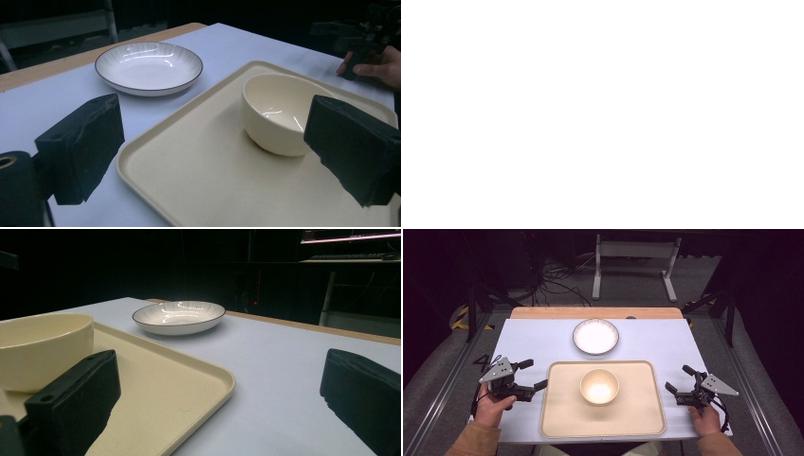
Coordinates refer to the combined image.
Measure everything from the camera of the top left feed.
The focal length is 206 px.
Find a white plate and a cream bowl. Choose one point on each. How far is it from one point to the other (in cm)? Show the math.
White plate: pixel (149, 66), depth ≈ 40.4 cm
Cream bowl: pixel (278, 111), depth ≈ 31.1 cm
Offset in the image plane ≈ 23.7 cm
Depth offset = 40.4 - 31.1 = 9.3 cm
Distance = √(offset in the image plane² + depth offset²) = √(23.7² + 9.3²) = 25.5 cm
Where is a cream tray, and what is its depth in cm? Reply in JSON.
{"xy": [189, 180], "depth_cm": 21.8}
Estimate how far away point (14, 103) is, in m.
0.290
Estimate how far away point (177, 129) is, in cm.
27.5
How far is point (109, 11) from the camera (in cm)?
169.9
